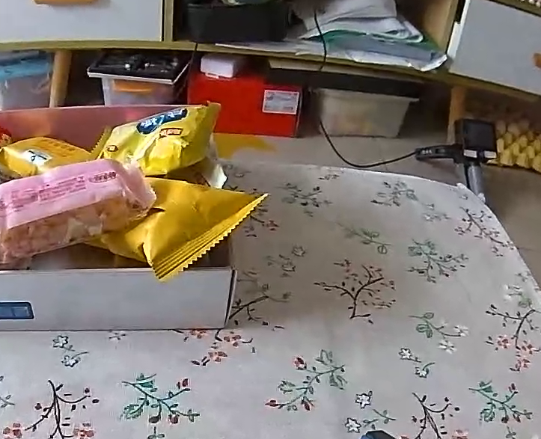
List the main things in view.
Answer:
An open box of snack packets on a cloth-covered table, with storage containers, papers, a cable and a small black device behind it.
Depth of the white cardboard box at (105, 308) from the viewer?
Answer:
28.6 cm
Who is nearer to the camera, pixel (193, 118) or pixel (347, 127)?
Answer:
pixel (193, 118)
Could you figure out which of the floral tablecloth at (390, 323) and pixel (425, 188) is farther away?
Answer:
pixel (425, 188)
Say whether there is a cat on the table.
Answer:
No, there isn't.
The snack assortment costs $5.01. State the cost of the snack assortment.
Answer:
The snack assortment costs $5.01.
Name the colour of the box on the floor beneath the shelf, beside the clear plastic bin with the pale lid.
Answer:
Red
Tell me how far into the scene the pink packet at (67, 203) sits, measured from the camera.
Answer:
26.6 cm
